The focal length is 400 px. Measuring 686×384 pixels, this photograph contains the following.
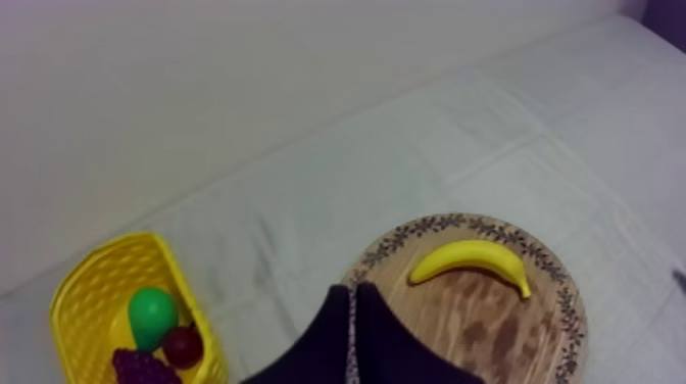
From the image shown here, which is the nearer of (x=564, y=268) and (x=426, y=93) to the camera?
(x=564, y=268)

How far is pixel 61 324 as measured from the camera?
0.382 meters

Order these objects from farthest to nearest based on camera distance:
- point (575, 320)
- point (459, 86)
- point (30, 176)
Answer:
point (459, 86) > point (30, 176) > point (575, 320)

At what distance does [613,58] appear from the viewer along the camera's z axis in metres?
0.687

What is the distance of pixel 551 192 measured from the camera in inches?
20.64

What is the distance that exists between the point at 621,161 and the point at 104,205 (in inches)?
34.15

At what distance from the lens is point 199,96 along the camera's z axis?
1.818ft

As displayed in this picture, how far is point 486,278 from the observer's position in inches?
18.52

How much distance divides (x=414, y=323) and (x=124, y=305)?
15.92 inches

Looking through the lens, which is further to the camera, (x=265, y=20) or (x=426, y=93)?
(x=426, y=93)

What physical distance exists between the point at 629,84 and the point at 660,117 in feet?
0.342

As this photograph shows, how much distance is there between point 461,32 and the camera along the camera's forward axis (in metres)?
0.700

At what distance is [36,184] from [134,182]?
17.4 centimetres

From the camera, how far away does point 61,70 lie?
16.45 inches

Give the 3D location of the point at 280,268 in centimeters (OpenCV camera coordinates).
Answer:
(-8.6, 10.0, 53.6)

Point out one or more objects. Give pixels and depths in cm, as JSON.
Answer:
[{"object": "small red fruit", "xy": [184, 344], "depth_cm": 41.9}, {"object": "pear", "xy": [151, 315], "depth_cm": 42.5}]

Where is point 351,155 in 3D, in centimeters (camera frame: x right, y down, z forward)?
(1.4, -6.4, 63.6)

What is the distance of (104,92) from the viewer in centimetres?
47.3
